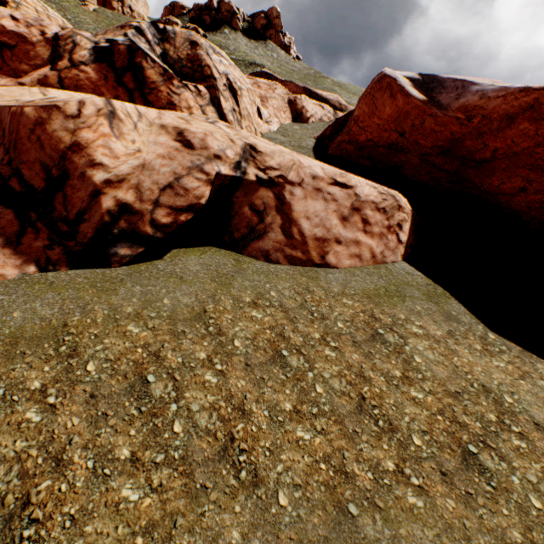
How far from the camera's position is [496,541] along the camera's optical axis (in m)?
4.50

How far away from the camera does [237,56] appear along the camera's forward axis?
4850 cm

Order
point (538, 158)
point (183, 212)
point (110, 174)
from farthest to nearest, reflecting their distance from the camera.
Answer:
1. point (538, 158)
2. point (183, 212)
3. point (110, 174)

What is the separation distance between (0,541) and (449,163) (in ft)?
70.0

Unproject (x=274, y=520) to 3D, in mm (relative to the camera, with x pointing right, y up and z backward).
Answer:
(46, -3878, -4242)

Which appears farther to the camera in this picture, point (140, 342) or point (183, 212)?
point (183, 212)

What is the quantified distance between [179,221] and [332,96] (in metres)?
33.1

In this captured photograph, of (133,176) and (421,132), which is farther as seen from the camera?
(421,132)

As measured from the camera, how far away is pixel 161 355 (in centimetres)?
592

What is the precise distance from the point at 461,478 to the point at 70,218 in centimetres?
1065

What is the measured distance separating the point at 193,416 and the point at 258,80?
32.0 metres

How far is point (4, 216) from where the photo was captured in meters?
6.80

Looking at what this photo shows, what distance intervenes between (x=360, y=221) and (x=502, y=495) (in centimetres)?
828

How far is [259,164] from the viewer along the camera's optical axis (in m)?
9.87

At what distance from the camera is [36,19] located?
49.5 ft

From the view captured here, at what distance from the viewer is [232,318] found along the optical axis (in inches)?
281

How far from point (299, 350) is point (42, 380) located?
5.27 metres

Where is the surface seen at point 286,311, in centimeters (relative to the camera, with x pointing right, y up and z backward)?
(40, -113, -776)

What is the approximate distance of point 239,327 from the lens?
22.8ft

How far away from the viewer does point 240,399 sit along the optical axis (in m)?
5.56

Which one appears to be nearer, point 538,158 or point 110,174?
point 110,174

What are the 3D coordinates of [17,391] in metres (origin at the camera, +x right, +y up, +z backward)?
(-4.55, -2.13, -4.86)

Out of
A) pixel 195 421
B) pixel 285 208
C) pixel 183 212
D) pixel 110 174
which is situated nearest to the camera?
pixel 195 421
